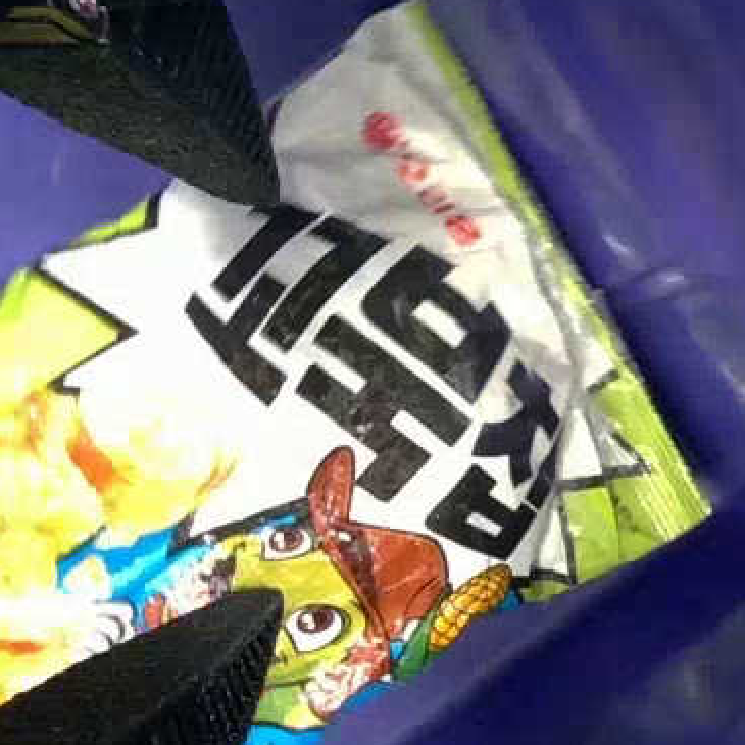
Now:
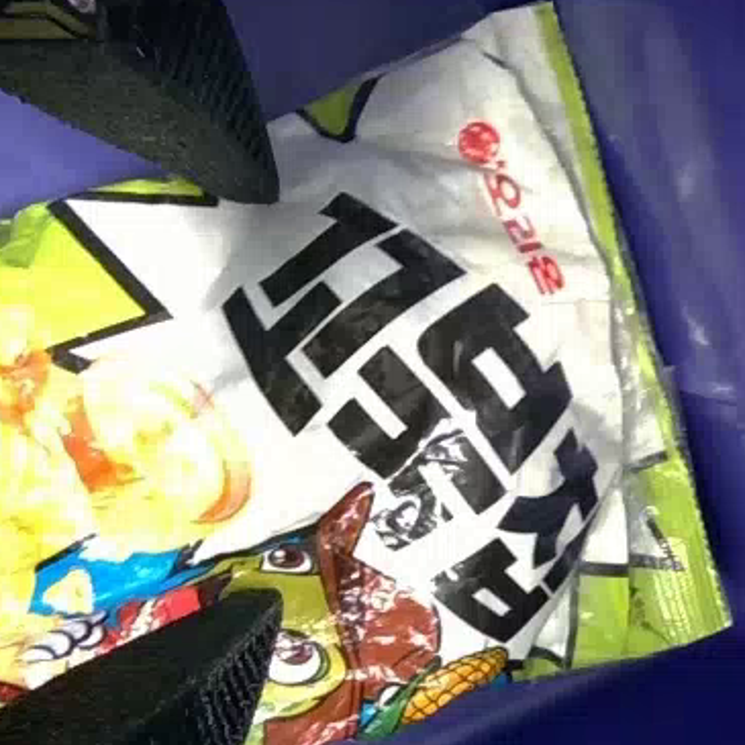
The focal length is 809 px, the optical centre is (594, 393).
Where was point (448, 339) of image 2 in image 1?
[386, 300]
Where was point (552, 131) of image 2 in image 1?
[444, 107]
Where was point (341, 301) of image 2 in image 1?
[286, 285]
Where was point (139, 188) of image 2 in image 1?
[99, 233]
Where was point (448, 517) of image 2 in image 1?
[426, 456]
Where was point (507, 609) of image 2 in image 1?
[499, 528]
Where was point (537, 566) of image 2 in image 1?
[517, 485]
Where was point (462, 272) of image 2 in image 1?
[387, 241]
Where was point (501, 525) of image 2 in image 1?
[474, 452]
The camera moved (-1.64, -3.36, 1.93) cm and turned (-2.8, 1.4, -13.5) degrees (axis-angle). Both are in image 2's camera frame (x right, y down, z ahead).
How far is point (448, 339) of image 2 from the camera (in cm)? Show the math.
Match in image 1: (386, 300)
Lens distortion: small
Corrected for the turn = (386, 300) rotated by (2.8, -1.4, 13.5) degrees = (396, 210)
Disparity in y = 210 - 339 = -129 px
Pixels from centre = 210 - 393 = -183 px
Depth = (focal length × move down - pixels from centre × move ahead) / disparity = (809 × (-3.36) - (-183) × 1.93) / (-129) = (-2718.24 - (-353.19)) / (-129) = -2365.05 / (-129) = 18.3 cm
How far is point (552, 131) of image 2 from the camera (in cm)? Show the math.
Match in image 1: (444, 107)
Lens distortion: small
Corrected for the turn = (444, 107) rotated by (2.8, -1.4, 13.5) degrees = (498, 30)
Disparity in y = 30 - 131 = -101 px
Pixels from centre = 30 - 393 = -363 px
Depth = (focal length × move down - pixels from centre × move ahead) / disparity = (809 × (-3.36) - (-363) × 1.93) / (-101) = (-2718.24 - (-700.59)) / (-101) = -2017.65 / (-101) = 20.0 cm
